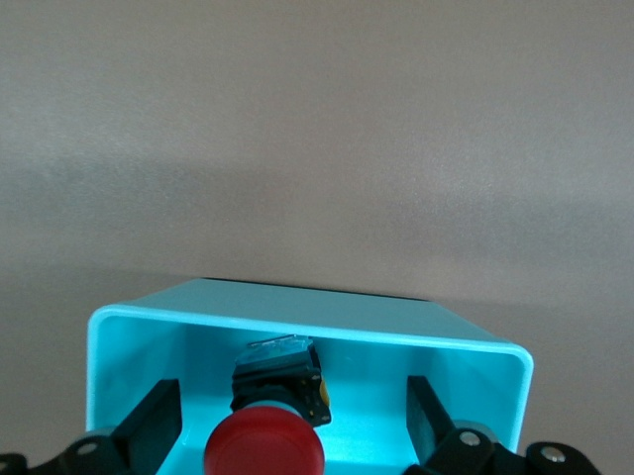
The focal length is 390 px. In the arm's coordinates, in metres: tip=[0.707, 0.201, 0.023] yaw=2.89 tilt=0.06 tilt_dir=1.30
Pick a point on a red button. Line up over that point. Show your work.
Red button: at (266, 435)
Going straight down, the gripper lands at: (296, 386)
Error right in the picture ≈ -0.005 m
Error up in the picture ≈ 0.012 m (measured parallel to the ground, though from here the point appears below the landing spot)
Picture right, in the arm's axes = (cos(yaw), sin(yaw)) = (cos(2.89), sin(2.89)) = (-0.969, 0.249)
Picture up, in the arm's axes = (-sin(yaw), cos(yaw)) = (-0.249, -0.969)
Move = error right × picture right + error up × picture up = -0.005 × (-0.969, 0.249) + 0.012 × (-0.249, -0.969) = (0.002, -0.013) m
Target = tip + move = (0.707, 0.201) + (0.002, -0.013) = (0.709, 0.188) m
Distance to move = √(0.002² + (-0.013)²) = 0.013 m
Lined up already (within 0.02 m)? 0.013 < 0.02, so yes
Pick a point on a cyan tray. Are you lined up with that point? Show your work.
Cyan tray: at (130, 327)
Going straight down, the gripper lands at: (296, 386)
Error right in the picture ≈ -0.057 m
Error up in the picture ≈ 0.036 m
Picture right, in the arm's axes = (cos(yaw), sin(yaw)) = (cos(2.89), sin(2.89)) = (-0.969, 0.249)
Picture up, in the arm's axes = (-sin(yaw), cos(yaw)) = (-0.249, -0.969)
Move = error right × picture right + error up × picture up = -0.057 × (-0.969, 0.249) + 0.036 × (-0.249, -0.969) = (0.046, -0.049) m
Target = tip + move = (0.707, 0.201) + (0.046, -0.049) = (0.753, 0.152) m
Distance to move = √(0.046² + (-0.049)²) = 0.067 m
Lined up (within 0.02 m)? 0.067 ≥ 0.02, so no
